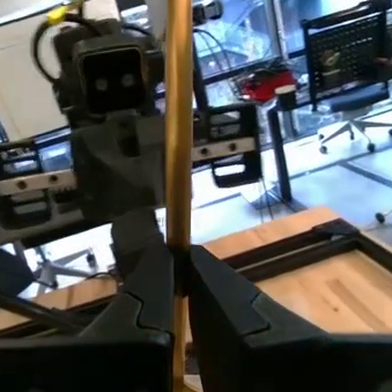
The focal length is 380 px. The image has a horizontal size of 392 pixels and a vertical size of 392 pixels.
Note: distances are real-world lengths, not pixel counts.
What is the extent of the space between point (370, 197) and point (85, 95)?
269.7 cm

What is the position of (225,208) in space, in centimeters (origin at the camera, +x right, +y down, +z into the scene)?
(21.7, 9.8, 292.7)

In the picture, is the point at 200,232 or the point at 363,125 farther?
the point at 363,125

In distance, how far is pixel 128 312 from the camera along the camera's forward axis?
0.210 ft

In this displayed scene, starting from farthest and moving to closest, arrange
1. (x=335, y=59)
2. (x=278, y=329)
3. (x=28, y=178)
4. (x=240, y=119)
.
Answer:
1. (x=335, y=59)
2. (x=240, y=119)
3. (x=28, y=178)
4. (x=278, y=329)

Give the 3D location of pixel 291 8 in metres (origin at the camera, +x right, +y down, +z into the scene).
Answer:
(0.849, -1.690, 3.477)

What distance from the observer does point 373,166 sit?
122.21 inches

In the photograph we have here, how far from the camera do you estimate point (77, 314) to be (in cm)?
63.4

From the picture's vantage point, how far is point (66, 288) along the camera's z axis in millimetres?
754

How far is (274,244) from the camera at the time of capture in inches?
28.43

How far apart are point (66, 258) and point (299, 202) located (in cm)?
170.3

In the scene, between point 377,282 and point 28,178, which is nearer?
point 28,178

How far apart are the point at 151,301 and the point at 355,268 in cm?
63.4

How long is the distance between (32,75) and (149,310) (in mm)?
3167

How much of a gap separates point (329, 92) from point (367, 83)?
23.7cm

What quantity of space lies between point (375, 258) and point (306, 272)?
108mm

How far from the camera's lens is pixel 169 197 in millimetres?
94

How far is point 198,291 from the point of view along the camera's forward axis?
0.083m

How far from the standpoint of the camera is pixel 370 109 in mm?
3631

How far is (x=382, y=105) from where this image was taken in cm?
371.2

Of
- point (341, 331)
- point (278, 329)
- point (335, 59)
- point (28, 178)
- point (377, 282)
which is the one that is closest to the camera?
point (278, 329)

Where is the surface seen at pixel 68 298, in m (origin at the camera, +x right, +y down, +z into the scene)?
(-0.253, 0.204, 0.718)

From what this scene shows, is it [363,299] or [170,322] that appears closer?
[170,322]
